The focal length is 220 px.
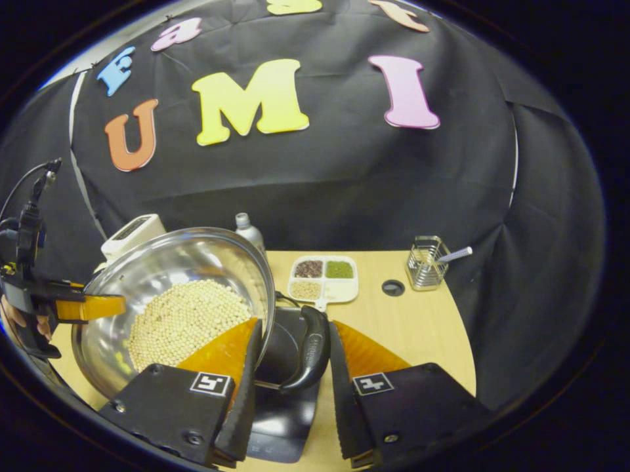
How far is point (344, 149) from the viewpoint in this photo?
1.845ft

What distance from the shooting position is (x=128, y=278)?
223mm

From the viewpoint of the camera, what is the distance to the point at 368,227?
2.268ft

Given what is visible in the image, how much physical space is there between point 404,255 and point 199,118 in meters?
0.798

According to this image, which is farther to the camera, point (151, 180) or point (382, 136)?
point (151, 180)

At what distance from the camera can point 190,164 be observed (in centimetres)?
58.8

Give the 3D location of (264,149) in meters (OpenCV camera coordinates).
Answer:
(-0.145, -0.300, 0.575)

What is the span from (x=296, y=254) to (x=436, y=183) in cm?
50.9

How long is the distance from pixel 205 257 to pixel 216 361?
21.6 cm

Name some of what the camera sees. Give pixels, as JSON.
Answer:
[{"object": "induction cooktop", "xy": [282, 419]}]

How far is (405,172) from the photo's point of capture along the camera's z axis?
0.578 m

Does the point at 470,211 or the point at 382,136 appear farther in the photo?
the point at 470,211

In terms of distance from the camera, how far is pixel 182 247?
267 mm

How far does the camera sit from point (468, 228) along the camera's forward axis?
0.627 meters

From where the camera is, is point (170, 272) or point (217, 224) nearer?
point (170, 272)

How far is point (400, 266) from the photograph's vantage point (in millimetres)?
517

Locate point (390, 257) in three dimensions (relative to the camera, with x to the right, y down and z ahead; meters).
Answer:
(0.210, 0.067, 0.553)

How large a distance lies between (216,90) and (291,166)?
39.6 cm
